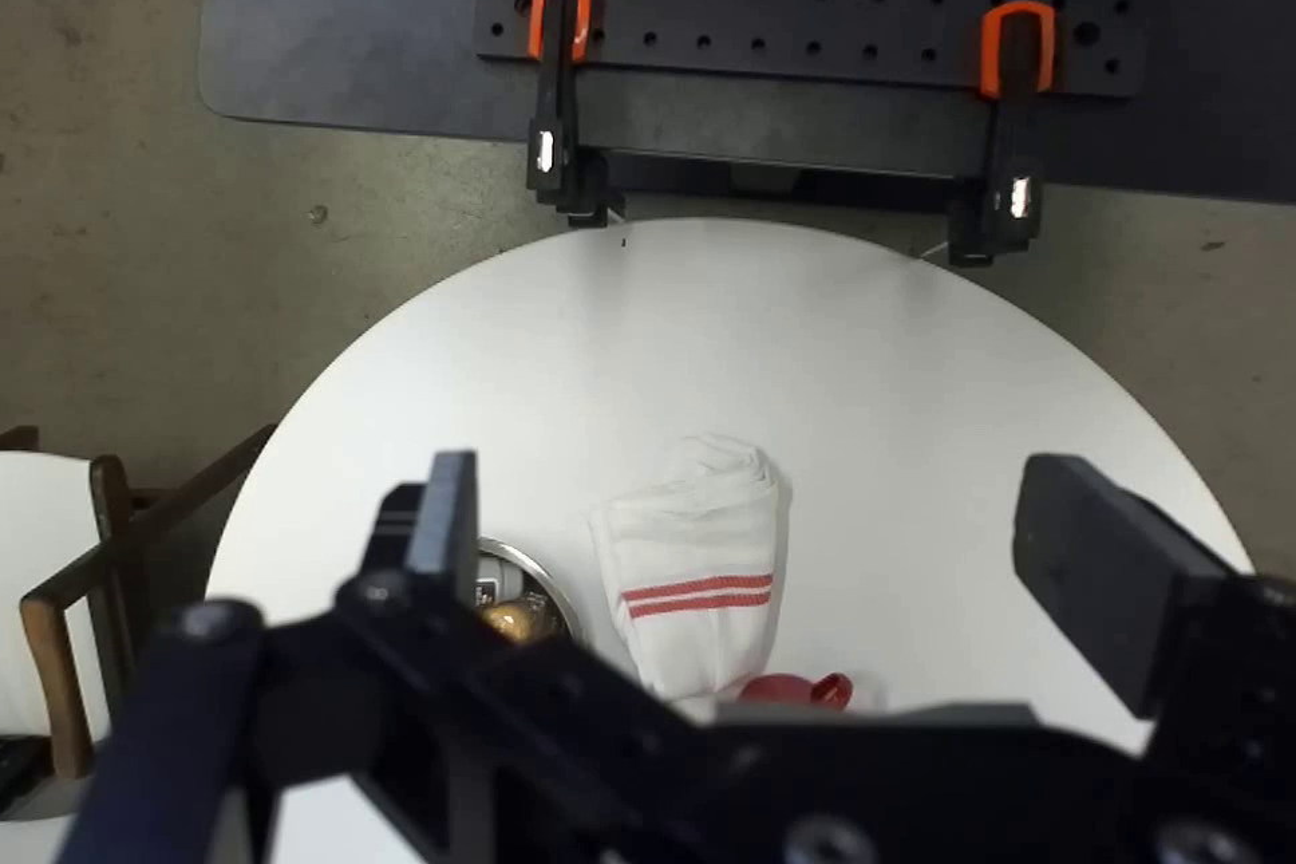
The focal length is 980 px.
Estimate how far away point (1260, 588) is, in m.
0.116
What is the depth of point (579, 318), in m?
0.710
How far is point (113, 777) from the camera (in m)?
0.087
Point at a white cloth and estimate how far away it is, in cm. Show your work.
Location: (684, 537)
Edge pixels: (670, 453), (726, 685)
Apparent span = √((726 - 670)² + (685 - 453)²) = 239 px
True span ≈ 16.3 cm
Depth = focal length · true span / apparent span = 980 · 16.3 / 239 = 66.8 cm
